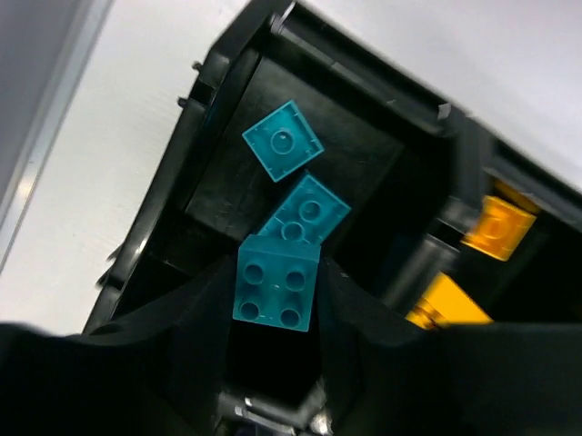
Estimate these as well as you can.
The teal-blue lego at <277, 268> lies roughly 0.013 m from the fingertips.
